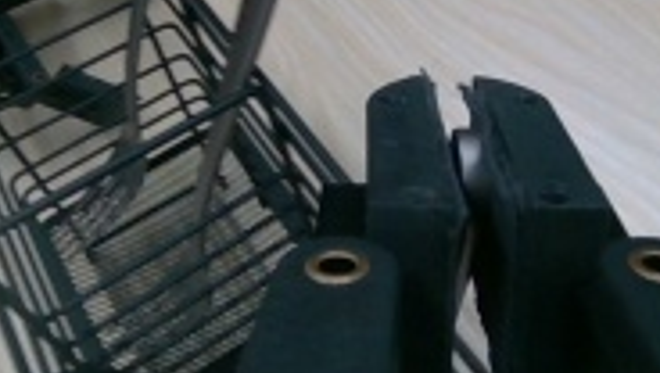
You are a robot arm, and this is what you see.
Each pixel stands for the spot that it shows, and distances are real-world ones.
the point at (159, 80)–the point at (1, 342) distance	143 mm
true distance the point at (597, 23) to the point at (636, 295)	338 mm
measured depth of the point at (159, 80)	402 mm
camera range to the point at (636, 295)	66 mm
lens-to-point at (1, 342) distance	332 mm
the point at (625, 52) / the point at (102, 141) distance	255 mm
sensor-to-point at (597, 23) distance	373 mm
